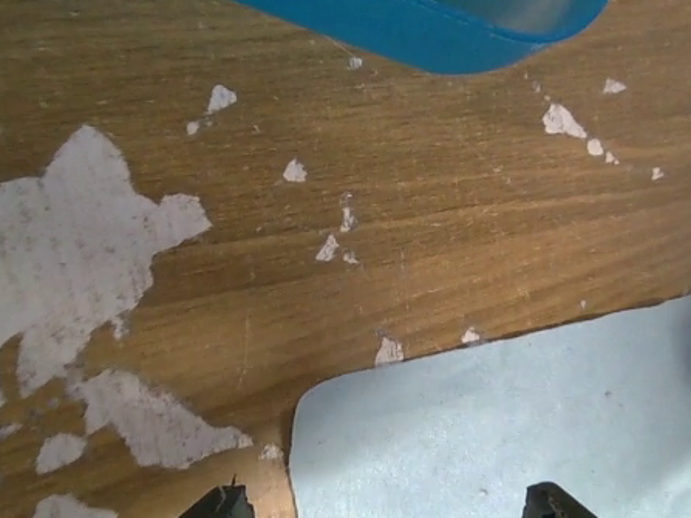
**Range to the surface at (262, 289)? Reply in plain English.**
Depth: 114 mm.

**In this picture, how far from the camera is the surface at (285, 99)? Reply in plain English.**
The camera is 115 mm from the surface at (285, 99).

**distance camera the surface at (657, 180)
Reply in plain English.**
156 mm from the camera.

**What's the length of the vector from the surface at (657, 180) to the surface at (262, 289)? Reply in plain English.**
Straight line: 110 mm.

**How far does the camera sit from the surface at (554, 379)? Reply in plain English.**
Approximately 144 mm.

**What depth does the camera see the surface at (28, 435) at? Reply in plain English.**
The camera is 98 mm from the surface at (28, 435).

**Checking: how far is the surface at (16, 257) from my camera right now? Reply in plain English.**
Its depth is about 98 mm.

